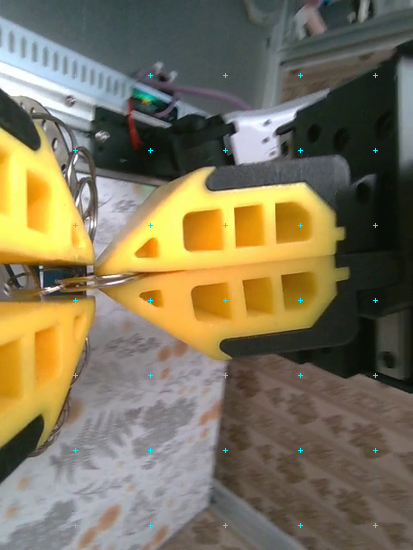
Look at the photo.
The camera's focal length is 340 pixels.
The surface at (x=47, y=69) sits 36 centimetres from the camera.
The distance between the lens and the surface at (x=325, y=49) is 60 centimetres.
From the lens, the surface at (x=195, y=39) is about 50 centimetres away.
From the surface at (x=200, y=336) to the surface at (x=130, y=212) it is 41 centimetres.
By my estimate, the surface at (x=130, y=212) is 47 centimetres from the camera.
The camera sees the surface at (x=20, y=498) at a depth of 43 centimetres.
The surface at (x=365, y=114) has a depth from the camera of 10 centimetres.
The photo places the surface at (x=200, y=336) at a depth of 9 centimetres.
